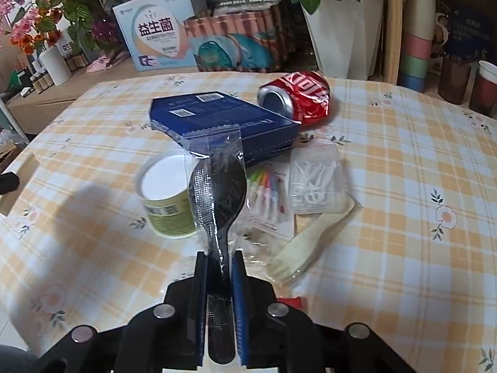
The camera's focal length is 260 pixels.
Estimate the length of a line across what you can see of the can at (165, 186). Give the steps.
Actual span ≈ 9.0 cm
Opposite edges: (165, 153), (165, 237)
Apparent span = 237 - 153 = 84 px
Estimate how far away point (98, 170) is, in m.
0.38
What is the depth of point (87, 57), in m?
1.06
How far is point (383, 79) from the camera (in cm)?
40.3
